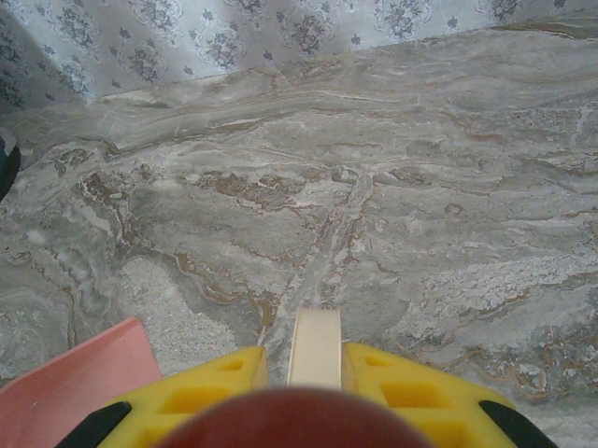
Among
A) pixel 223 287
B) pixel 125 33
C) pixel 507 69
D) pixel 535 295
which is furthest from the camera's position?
pixel 125 33

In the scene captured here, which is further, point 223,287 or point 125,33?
point 125,33

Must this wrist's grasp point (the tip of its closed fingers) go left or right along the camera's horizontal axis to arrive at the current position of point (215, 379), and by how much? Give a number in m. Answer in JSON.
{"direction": "left", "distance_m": 0.018}

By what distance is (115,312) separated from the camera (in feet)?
1.06

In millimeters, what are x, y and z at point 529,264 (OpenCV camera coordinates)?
(170, 30, 269)

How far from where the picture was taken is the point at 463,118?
364 millimetres

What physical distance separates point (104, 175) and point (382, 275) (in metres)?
0.35

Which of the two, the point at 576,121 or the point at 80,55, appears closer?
the point at 576,121

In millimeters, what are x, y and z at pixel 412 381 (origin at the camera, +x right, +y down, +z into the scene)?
(22, 31, 71)

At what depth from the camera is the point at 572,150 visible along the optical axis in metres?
0.32

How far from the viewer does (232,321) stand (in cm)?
29.5

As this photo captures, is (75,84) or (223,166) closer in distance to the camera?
(223,166)

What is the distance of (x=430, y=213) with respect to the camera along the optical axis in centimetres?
31.2

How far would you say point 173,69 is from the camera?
50.6 centimetres

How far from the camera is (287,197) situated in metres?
0.36

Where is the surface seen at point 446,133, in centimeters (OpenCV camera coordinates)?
(14.4, -8.9, 35.8)

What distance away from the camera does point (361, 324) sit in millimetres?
271

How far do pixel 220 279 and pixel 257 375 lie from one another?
0.815 ft

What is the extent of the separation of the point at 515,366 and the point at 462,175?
0.17 metres

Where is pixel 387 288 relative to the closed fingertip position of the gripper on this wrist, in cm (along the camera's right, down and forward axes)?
(6.6, 1.5, 18.9)

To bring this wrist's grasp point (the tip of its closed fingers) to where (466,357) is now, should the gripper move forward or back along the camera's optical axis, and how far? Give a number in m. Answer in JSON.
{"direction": "forward", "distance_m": 0.149}

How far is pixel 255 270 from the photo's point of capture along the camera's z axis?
31.7 cm

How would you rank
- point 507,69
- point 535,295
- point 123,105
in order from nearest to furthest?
1. point 535,295
2. point 507,69
3. point 123,105

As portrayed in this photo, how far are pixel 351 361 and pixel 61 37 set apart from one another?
0.58m

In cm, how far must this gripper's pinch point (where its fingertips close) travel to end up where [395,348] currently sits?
18.3

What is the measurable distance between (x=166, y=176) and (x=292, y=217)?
16.8 cm
